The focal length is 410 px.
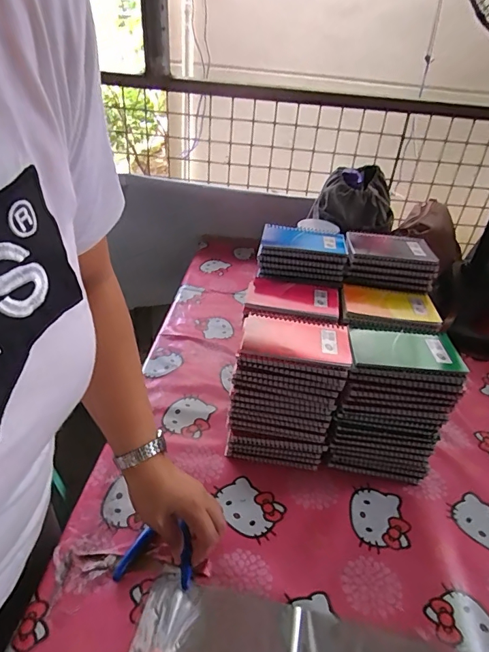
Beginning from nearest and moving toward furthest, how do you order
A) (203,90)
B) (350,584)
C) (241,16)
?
(350,584) < (203,90) < (241,16)

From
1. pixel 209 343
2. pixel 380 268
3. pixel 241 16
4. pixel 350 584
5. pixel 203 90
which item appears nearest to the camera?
pixel 350 584

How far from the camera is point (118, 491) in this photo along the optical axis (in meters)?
0.535

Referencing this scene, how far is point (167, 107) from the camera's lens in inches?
40.66

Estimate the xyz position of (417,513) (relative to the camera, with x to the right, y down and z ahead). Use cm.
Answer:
(22.9, 24.9, 54.6)

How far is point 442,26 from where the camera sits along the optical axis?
5.276 ft

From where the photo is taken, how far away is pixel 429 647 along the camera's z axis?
1.378 feet

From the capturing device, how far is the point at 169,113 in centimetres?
104.2

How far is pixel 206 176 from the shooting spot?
44.03 inches

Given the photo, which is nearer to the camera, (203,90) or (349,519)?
(349,519)

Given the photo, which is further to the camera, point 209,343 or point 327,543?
point 209,343

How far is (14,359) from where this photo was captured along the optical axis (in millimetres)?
205

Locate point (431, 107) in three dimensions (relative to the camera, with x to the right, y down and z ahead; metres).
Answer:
(0.462, -0.541, 1.019)

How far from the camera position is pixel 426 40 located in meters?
1.746

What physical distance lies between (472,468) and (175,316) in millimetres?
605

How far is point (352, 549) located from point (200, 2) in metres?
2.002

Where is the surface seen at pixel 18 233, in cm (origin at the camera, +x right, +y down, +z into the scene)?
(-11.3, -4.6, 20.6)

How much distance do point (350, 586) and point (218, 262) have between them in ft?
2.587

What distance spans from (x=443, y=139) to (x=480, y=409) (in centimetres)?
70.3

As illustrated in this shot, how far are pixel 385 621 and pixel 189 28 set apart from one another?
2.360 meters

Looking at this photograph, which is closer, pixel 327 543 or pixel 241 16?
pixel 327 543

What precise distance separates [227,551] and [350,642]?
155mm

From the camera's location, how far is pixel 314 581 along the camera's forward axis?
46.7 centimetres
